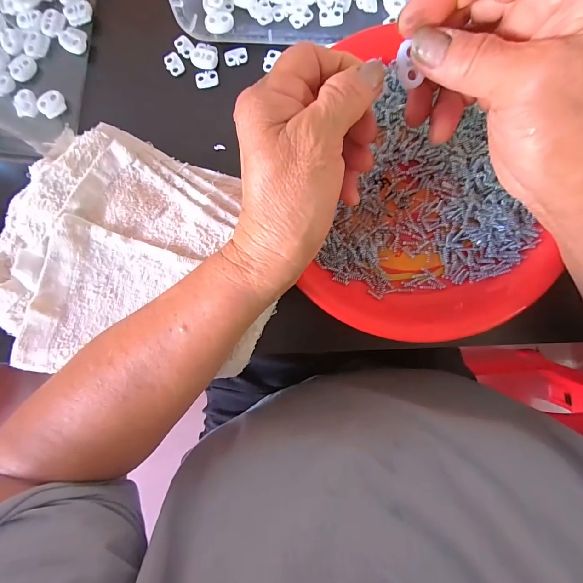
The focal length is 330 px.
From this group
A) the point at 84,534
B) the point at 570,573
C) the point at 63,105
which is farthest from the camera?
the point at 63,105

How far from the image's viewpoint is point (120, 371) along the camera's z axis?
0.634 ft

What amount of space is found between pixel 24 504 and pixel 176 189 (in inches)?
8.62

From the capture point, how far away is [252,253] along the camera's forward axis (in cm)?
17.6

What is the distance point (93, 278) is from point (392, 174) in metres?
0.24

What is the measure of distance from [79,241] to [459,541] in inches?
12.03

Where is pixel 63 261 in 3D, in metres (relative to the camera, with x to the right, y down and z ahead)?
(-0.172, -0.023, 0.248)

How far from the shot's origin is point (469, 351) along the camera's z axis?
3.380 ft

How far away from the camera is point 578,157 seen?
14.2 cm

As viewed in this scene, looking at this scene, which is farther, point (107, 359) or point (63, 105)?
point (63, 105)

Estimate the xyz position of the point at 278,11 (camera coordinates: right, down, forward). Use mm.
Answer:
(-10, -221, 260)

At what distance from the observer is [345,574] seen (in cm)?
15.9

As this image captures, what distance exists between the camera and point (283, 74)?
161mm

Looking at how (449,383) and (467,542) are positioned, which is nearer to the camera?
(467,542)

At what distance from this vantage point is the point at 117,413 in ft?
0.64

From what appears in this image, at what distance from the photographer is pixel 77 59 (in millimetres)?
272

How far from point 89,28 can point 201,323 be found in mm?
280

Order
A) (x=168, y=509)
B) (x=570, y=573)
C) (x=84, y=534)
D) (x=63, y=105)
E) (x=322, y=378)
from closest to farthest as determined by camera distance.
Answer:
(x=570, y=573) → (x=84, y=534) → (x=168, y=509) → (x=63, y=105) → (x=322, y=378)

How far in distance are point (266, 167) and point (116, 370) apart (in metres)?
0.14

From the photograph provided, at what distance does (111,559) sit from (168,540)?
0.106ft

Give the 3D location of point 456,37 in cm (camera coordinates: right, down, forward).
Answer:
(7.9, -12.1, 15.8)

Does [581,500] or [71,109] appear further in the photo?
[71,109]

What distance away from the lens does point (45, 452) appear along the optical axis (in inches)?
7.75
